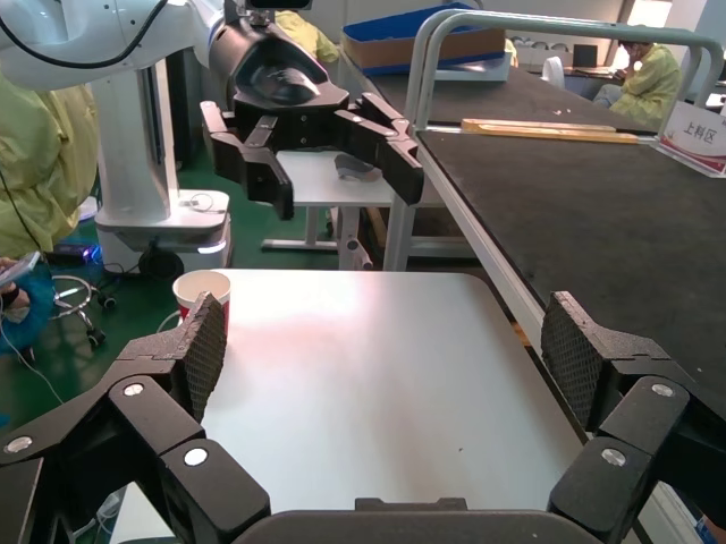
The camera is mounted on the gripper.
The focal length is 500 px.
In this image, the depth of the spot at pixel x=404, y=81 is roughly 159 centimetres.
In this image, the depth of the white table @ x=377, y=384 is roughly 72 centimetres.
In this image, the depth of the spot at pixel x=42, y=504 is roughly 8 centimetres.
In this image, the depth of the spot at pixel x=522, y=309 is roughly 57 centimetres.
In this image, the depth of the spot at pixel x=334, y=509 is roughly 54 centimetres.
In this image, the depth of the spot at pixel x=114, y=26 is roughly 50 centimetres.
